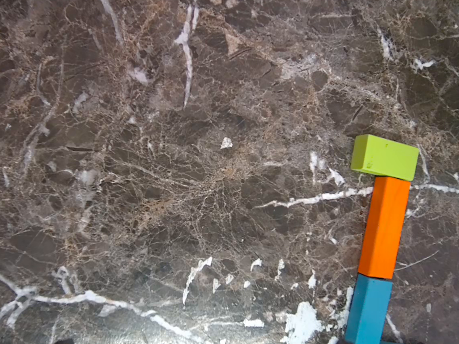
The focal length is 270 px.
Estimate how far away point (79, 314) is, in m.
0.21
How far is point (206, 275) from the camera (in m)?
0.23
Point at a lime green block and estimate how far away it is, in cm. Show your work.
Position in the image: (382, 157)
Edge pixels: (381, 175), (388, 140)
Size in the image = sqrt((388 - 381)**2 + (175 - 140)**2) = 36 px
Physical size ~ 3.1 cm
Depth = focal length * physical size / size in the image = 270 * 3.1 / 36 = 23.2 cm
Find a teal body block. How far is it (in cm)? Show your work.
Position in the image: (369, 307)
Edge pixels: (349, 313), (385, 321)
Size in the image = sqrt((385 - 349)**2 + (321 - 313)**2) = 37 px
Physical size ~ 3.4 cm
Depth = focal length * physical size / size in the image = 270 * 3.4 / 37 = 24.8 cm
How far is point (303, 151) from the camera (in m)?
0.24
